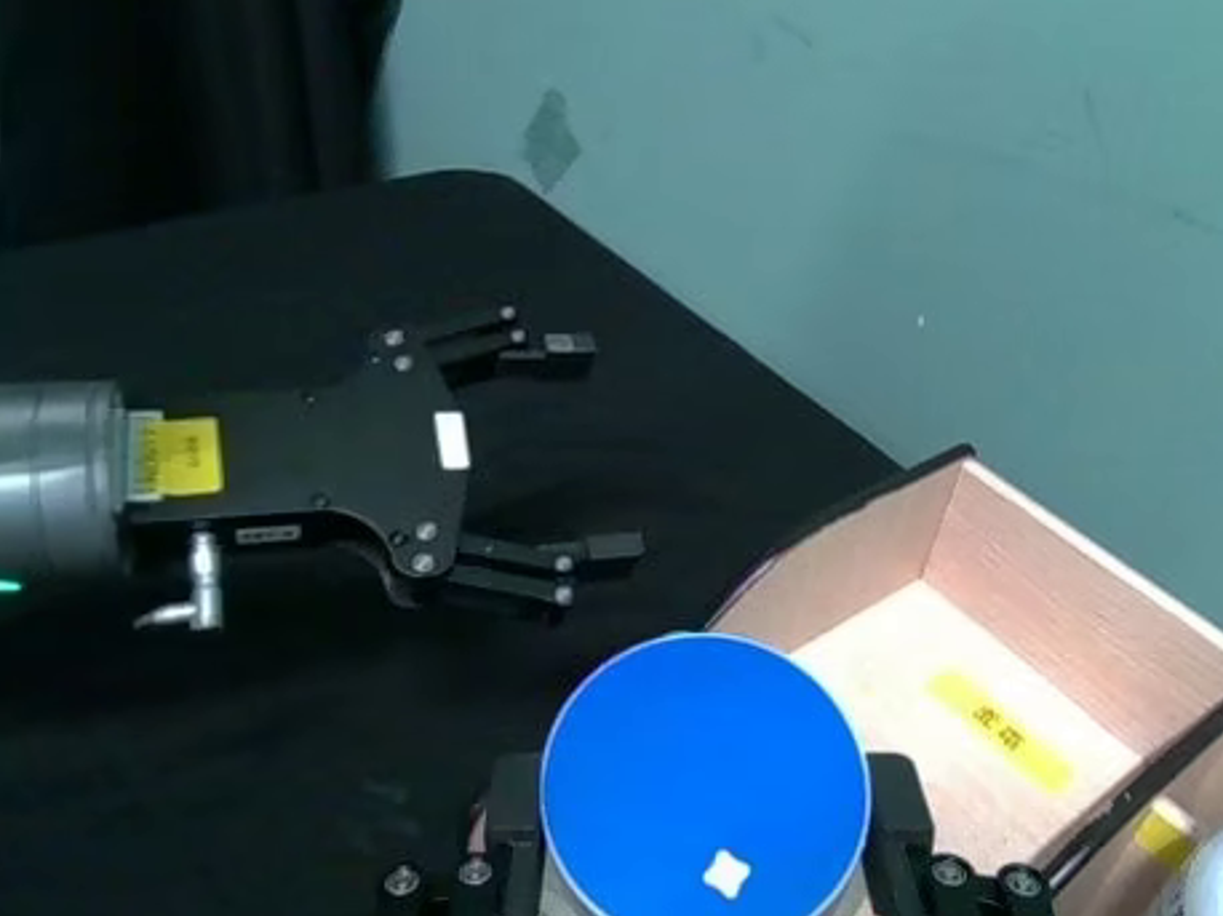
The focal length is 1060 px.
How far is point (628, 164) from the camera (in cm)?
68.4
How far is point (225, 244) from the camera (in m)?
0.677
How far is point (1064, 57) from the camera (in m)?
0.426
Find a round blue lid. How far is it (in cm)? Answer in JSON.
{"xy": [706, 781], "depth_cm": 14.7}
